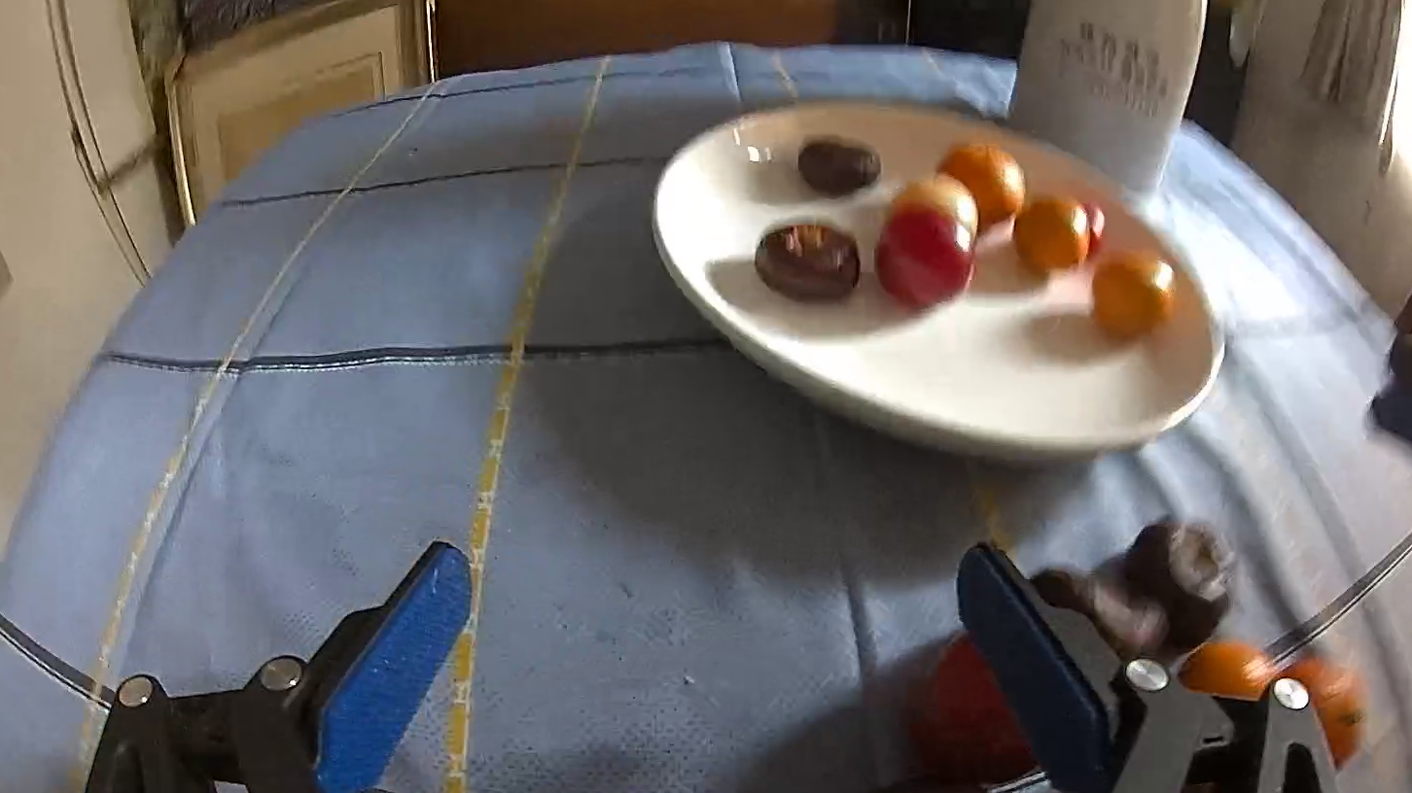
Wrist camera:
Of the small orange at (1134, 289) or the dark purple-brown fruit at (804, 258), which would a left-moving sweep hit last? Return JSON. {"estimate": "the dark purple-brown fruit"}
A list of the two items meant to run from right to left was accidentally written left to right. Which item heads that mistaken list, the small orange at (1134, 289) or the dark purple-brown fruit at (804, 258)? Return JSON. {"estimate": "the dark purple-brown fruit"}
